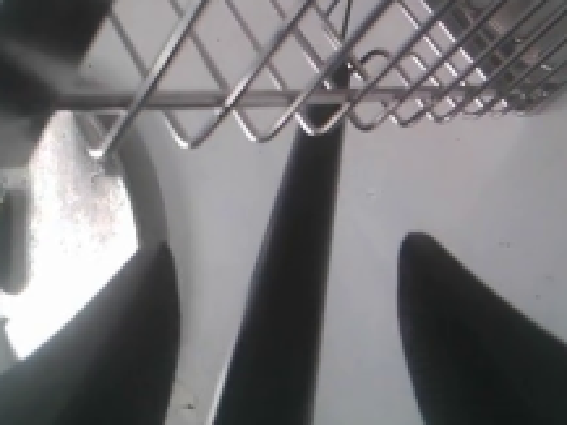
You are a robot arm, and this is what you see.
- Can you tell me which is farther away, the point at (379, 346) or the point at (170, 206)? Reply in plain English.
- Seen from the camera, of the point at (379, 346) and the point at (170, 206) the further one is the point at (170, 206).
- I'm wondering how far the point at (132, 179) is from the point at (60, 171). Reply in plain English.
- The real-world distance between the point at (60, 171) and the point at (132, 179) is approximately 0.077m.
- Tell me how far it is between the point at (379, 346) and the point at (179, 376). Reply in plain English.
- The segment joining the point at (379, 346) and the point at (179, 376) has a length of 0.135m.
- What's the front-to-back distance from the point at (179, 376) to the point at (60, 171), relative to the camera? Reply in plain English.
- From the camera, the point at (60, 171) is more distant than the point at (179, 376) by 0.067m.
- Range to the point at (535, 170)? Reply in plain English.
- Relative to the camera, the point at (535, 170) sits at a depth of 0.236m.
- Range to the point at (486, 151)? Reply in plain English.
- The distance between the lens and the point at (486, 151) is 0.247m.
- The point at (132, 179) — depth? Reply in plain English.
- The estimated depth of the point at (132, 179) from the camera is 0.384m.
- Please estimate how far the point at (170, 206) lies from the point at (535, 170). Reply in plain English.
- The segment joining the point at (170, 206) and the point at (535, 170) has a length of 0.205m.
